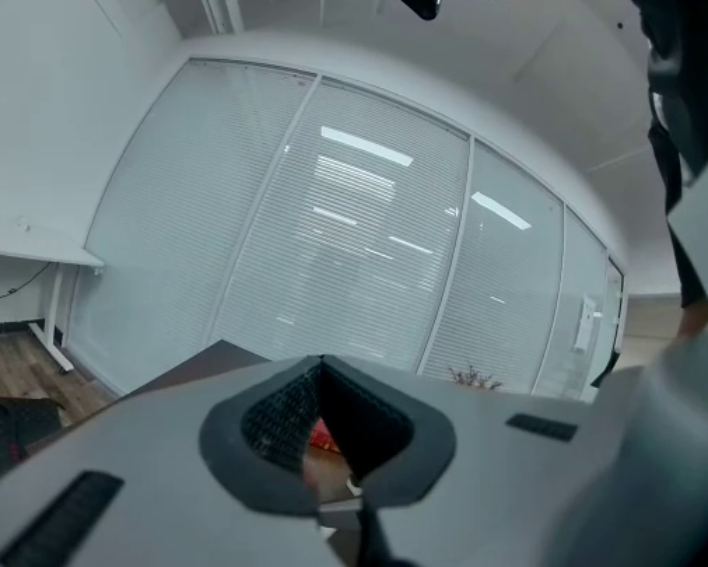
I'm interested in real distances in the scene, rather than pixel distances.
I want to know how far the spot at 326,178 is from the spot at 386,192.
32.2 cm.
In this image, is the spot at 386,192 over 60 cm away from the camera? Return a boolean.
True
I'd like the distance from the camera to the spot at 427,308.
110.5 cm.
What's the range from the camera to the spot at 479,101?
119.1 cm.
distance camera the spot at 326,178
98.2 cm.
how far away is the spot at 328,244 from the camera in this shot
99.3 cm.
Please tell me the depth of the spot at 186,364 as seen from the camera.
52.5 cm.
